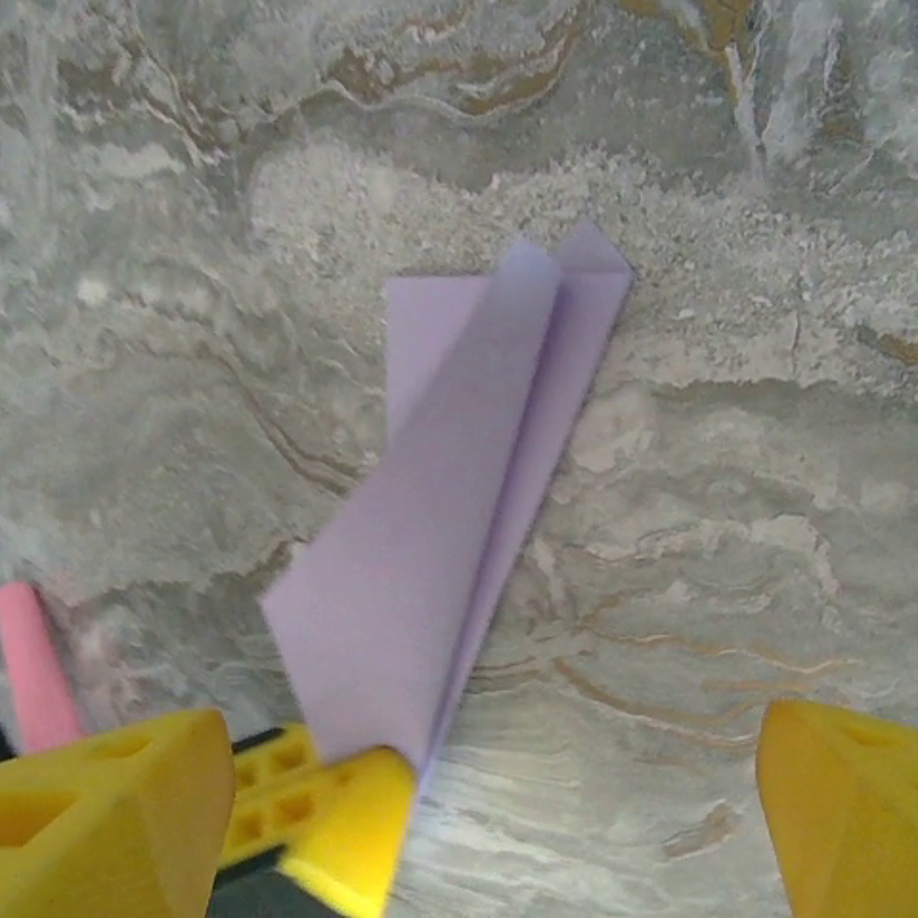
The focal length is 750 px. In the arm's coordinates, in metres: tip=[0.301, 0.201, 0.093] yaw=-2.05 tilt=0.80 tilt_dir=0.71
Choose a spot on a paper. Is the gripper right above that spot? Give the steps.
Paper: pixel (377, 616)
Going straight down, the gripper lands at: (761, 586)
Error right in the picture ≈ -0.096 m
Error up in the picture ≈ -0.024 m
Picture right, in the arm's axes = (cos(yaw), sin(yaw)) = (cos(-2.05), sin(-2.05)) = (-0.461, -0.887)
Picture up, in the arm's axes = (-sin(yaw), cos(yaw)) = (0.887, -0.461)
Move = error right × picture right + error up × picture up = -0.096 × (-0.461, -0.887) + (-0.024) × (0.887, -0.461) = (0.023, 0.096) m
New position = tip + move = (0.301, 0.201) + (0.023, 0.096) = (0.324, 0.297) m
Length of the move = √(0.023² + 0.096²) = 0.099 m
Lined up (within 0.02 m)? 0.099 ≥ 0.02, so no
